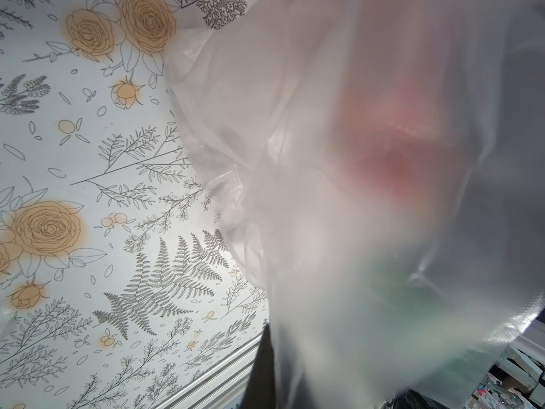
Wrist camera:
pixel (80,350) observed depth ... 0.224m
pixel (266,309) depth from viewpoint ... 0.353m
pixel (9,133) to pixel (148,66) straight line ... 0.104m
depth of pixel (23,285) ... 0.186m
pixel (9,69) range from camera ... 0.150m
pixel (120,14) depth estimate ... 0.170m
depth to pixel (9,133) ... 0.158m
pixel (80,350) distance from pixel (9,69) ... 0.228m
